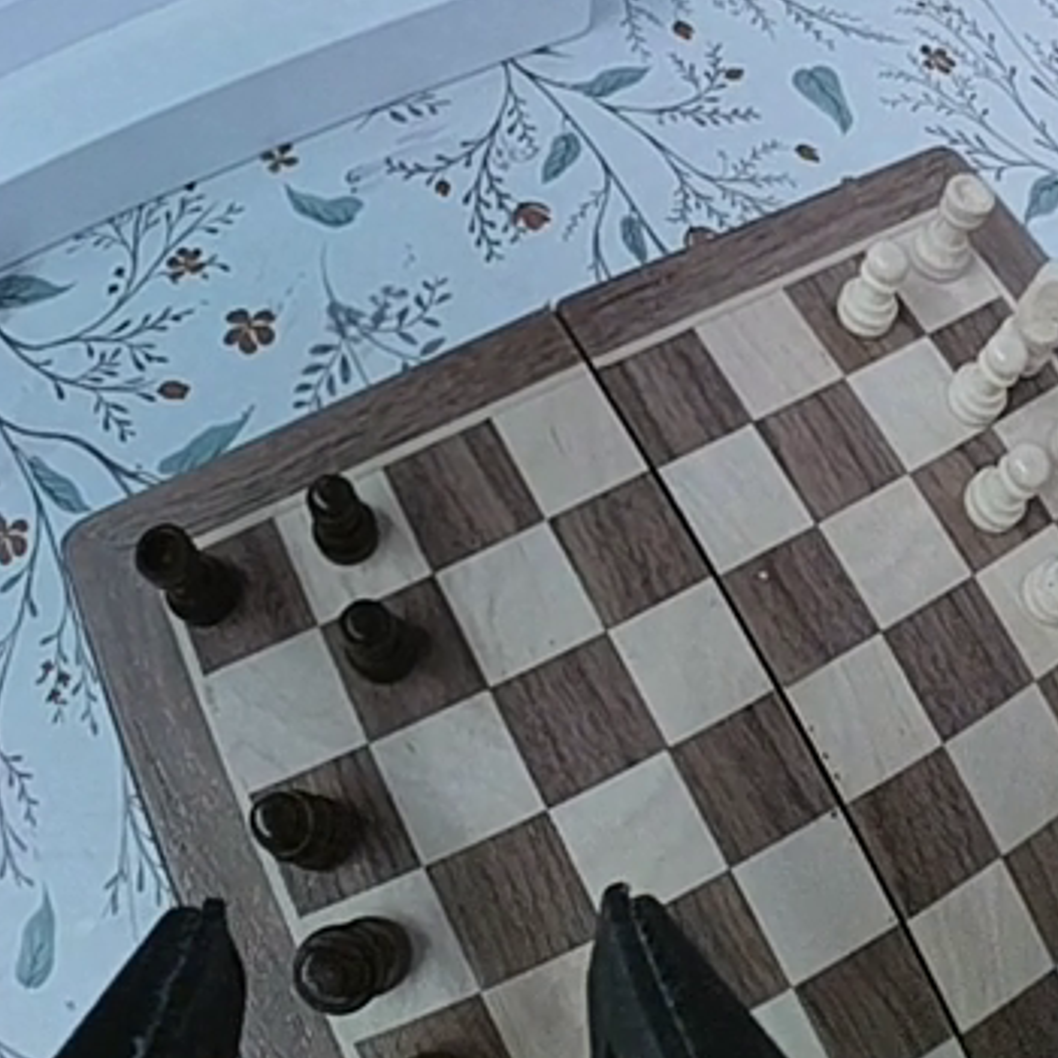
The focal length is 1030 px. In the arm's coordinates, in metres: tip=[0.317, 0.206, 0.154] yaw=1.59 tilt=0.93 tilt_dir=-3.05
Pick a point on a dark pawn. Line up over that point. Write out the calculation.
Dark pawn: pixel (352, 962)
Spot straight below the gripper: (467, 931)
Offset right in the picture ≈ -0.017 m
Offset up in the picture ≈ -0.005 m
Picture right, in the arm's axes = (cos(yaw), sin(yaw)) = (cos(1.59), sin(1.59)) = (-0.019, 1.000)
Picture up, in the arm's axes = (-sin(yaw), cos(yaw)) = (-1.000, -0.019)
Move = offset right × picture right + offset up × picture up = -0.017 × (-0.019, 1.000) + (-0.005) × (-1.000, -0.019) = (0.005, -0.017) m
Target = tip + move = (0.317, 0.206) + (0.005, -0.017) = (0.322, 0.189) m
Distance to move = √(0.005² + (-0.017)²) = 0.018 m
Lined up before the move (within 0.02 m)? 0.018 < 0.02, so yes
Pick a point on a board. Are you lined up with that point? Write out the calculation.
Board: pixel (736, 675)
Spot straight below the gripper: (467, 931)
Offset right in the picture ≈ 0.063 m
Offset up in the picture ≈ 0.053 m
Picture right, in the arm's axes = (cos(yaw), sin(yaw)) = (cos(1.59), sin(1.59)) = (-0.019, 1.000)
Picture up, in the arm's axes = (-sin(yaw), cos(yaw)) = (-1.000, -0.019)
Move = offset right × picture right + offset up × picture up = 0.063 × (-0.019, 1.000) + 0.053 × (-1.000, -0.019) = (-0.054, 0.062) m
Target = tip + move = (0.317, 0.206) + (-0.054, 0.062) = (0.263, 0.268) m
Distance to move = √((-0.054)² + 0.062²) = 0.082 m
Lined up (within 0.02 m)? 0.082 ≥ 0.02, so no
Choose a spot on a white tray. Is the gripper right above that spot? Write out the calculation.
White tray: pixel (83, 31)
Spot straight below the gripper: (467, 931)
Offset right in the picture ≈ -0.137 m
Offset up in the picture ≈ 0.319 m
Picture right, in the arm's axes = (cos(yaw), sin(yaw)) = (cos(1.59), sin(1.59)) = (-0.019, 1.000)
Picture up, in the arm's axes = (-sin(yaw), cos(yaw)) = (-1.000, -0.019)
Move = offset right × picture right + offset up × picture up = -0.137 × (-0.019, 1.000) + 0.319 × (-1.000, -0.019) = (-0.316, -0.143) m
Target = tip + move = (0.317, 0.206) + (-0.316, -0.143) = (0.001, 0.063) m
Distance to move = √((-0.316)² + (-0.143)²) = 0.347 m
Lined up (within 0.02 m)? 0.347 ≥ 0.02, so no
